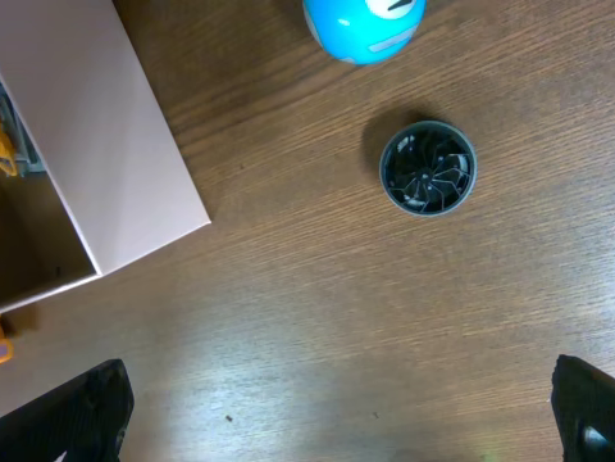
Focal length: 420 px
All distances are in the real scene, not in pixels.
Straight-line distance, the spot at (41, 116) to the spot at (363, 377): 26.5 cm.
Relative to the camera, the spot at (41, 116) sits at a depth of 22.6 cm.
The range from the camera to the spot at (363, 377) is 31.2 cm.
